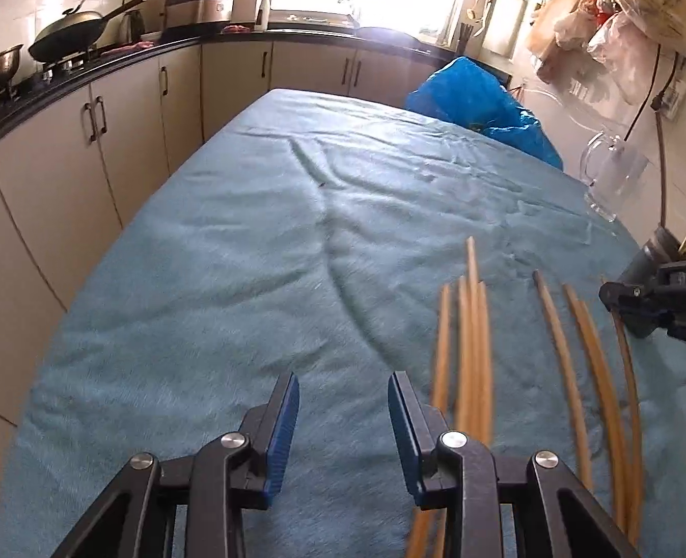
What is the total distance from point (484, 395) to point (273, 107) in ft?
1.403

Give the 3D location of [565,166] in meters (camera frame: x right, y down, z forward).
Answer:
(0.701, -0.371, 0.764)

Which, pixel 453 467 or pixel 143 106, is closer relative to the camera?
pixel 453 467

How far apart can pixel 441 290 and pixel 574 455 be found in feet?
0.468

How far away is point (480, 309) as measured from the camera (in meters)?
0.192

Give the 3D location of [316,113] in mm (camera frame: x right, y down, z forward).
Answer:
(-37, -235, 398)

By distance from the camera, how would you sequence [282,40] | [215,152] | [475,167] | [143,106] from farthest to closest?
[282,40] → [143,106] → [475,167] → [215,152]

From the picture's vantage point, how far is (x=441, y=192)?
0.967 ft

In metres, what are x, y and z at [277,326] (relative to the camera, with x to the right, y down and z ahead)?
(-0.034, 0.024, 0.159)

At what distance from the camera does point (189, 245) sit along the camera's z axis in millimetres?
185

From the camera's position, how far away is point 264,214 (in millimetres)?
219

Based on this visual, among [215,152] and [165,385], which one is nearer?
[165,385]

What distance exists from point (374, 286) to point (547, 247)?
0.707 feet

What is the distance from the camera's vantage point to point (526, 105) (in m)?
0.968

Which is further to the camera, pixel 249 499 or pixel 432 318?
pixel 432 318

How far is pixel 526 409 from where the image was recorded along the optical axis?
148 millimetres

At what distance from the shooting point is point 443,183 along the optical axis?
12.20 inches

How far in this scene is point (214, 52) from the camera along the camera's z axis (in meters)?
1.097

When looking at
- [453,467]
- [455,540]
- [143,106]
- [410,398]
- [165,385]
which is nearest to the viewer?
[455,540]

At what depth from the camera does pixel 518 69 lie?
101.3cm

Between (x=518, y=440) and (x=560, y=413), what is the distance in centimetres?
4.4

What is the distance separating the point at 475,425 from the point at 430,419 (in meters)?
0.069

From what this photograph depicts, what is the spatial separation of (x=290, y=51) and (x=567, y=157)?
1188mm
